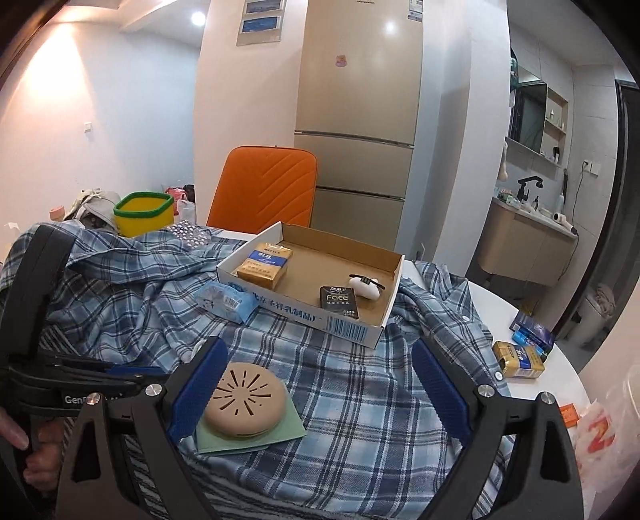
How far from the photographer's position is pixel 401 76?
738 millimetres

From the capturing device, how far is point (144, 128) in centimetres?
195.1

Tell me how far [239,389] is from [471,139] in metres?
1.257

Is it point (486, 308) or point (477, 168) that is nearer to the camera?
point (486, 308)

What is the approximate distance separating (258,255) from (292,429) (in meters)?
0.242

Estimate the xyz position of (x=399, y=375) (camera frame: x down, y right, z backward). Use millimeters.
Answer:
(117, 88, -245)

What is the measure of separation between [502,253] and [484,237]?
14.5 cm

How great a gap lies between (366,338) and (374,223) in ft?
2.936

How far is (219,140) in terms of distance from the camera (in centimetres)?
145.5

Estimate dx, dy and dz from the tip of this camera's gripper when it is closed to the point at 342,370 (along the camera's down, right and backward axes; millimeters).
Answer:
(66, 22, -108)

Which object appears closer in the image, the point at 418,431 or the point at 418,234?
the point at 418,431

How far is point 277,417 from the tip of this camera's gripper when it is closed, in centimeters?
10.6

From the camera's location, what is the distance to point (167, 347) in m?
0.236

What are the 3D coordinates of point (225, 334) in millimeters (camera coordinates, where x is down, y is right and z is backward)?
(77, -112, -272)

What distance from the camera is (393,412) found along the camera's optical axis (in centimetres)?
20.4

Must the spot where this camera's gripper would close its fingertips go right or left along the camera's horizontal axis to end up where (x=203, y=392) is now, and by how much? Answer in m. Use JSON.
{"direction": "left", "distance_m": 0.048}

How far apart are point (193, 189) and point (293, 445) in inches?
124.13

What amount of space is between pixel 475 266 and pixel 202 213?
7.004 feet

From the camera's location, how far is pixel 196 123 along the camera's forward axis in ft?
4.574

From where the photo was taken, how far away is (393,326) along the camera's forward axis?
30.3 cm

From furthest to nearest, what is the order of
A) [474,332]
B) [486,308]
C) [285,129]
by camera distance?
[285,129] > [486,308] > [474,332]

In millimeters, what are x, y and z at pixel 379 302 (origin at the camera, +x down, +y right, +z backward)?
(48, 88, -353)

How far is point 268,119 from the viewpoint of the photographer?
1351mm

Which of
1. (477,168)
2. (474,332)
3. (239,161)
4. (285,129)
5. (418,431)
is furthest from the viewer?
(285,129)

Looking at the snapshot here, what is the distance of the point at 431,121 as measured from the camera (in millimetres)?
1224

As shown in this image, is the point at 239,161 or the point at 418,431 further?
the point at 239,161

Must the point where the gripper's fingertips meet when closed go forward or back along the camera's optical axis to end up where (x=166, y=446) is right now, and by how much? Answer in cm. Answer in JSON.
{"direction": "back", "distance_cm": 8.7}
